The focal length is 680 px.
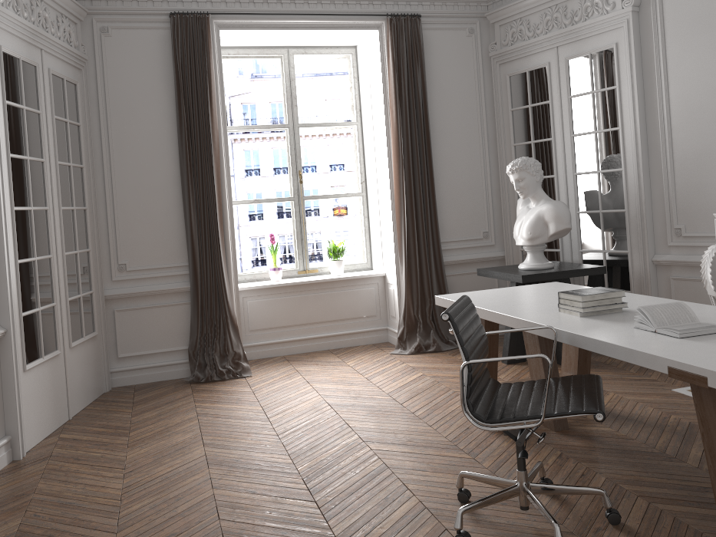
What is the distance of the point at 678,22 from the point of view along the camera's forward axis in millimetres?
4931

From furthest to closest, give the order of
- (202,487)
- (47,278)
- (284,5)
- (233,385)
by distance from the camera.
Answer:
(284,5) → (233,385) → (47,278) → (202,487)

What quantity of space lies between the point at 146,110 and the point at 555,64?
3576mm

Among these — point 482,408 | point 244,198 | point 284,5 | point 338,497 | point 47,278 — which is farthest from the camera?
point 244,198

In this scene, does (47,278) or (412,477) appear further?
(47,278)

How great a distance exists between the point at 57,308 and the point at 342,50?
12.4ft

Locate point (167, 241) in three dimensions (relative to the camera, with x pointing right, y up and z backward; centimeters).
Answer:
(-164, 24, -582)

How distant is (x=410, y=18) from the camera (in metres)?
6.20

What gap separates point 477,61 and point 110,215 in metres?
3.73

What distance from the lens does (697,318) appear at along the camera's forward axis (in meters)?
2.92

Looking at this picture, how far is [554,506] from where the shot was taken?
305 cm

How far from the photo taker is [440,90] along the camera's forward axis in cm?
644

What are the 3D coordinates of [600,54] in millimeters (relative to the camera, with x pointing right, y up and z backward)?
(1993, 1753, -5468)

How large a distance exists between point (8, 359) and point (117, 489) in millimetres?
1148

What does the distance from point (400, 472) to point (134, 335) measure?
3.11 metres

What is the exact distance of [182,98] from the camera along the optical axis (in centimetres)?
566

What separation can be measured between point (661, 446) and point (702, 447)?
0.63 feet

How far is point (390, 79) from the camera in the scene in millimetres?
6179

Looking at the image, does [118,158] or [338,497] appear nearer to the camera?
[338,497]

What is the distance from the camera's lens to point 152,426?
4.61m

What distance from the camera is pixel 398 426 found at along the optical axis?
14.0 feet

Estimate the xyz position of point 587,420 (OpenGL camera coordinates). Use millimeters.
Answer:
(1355, -895, -4113)

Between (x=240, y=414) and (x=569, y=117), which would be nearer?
(x=240, y=414)
